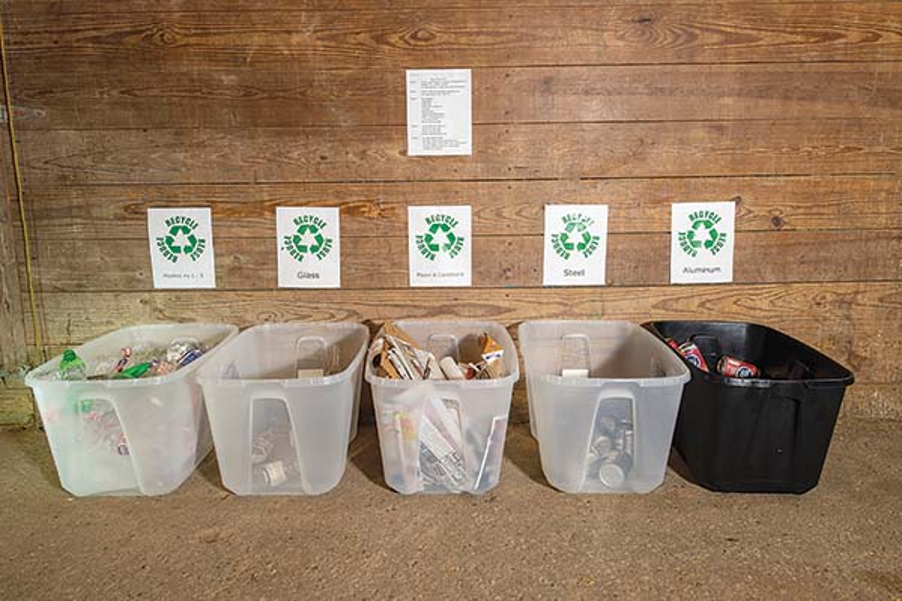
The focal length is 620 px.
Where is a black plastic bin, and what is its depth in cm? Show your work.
Position in the image: (755, 409)
Edge pixels: (695, 322), (811, 489)
Apparent span = √((811 - 695)² + (489 - 322)²) = 203 px
Physical span ≈ 57.2 cm
Depth = focal length · physical span / apparent span = 620 · 57.2 / 203 = 174.7 cm
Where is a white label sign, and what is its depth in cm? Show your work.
Position in the image: (439, 113)
Edge pixels: (439, 69), (439, 155)
Apparent span = 155 - 69 = 86 px
Physical span ≈ 28.5 cm
Depth = focal length · physical span / apparent span = 620 · 28.5 / 86 = 205.5 cm
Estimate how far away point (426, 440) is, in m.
1.73
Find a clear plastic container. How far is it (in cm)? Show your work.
Position in the image: (128, 415)
Edge pixels: (56, 466), (236, 332)
Apparent span = √((236 - 56)² + (466 - 332)²) = 224 px
Physical span ≈ 64.4 cm
Depth = focal length · physical span / apparent span = 620 · 64.4 / 224 = 178.2 cm
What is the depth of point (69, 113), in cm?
209.2
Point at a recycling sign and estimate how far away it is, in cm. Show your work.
Position in the image: (702, 242)
Edge pixels: (696, 283), (707, 203)
Apparent span = √((707 - 696)² + (283 - 203)²) = 81 px
Physical span ≈ 27.7 cm
Depth = focal length · physical span / apparent span = 620 · 27.7 / 81 = 212.0 cm
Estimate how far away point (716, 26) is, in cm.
201.8
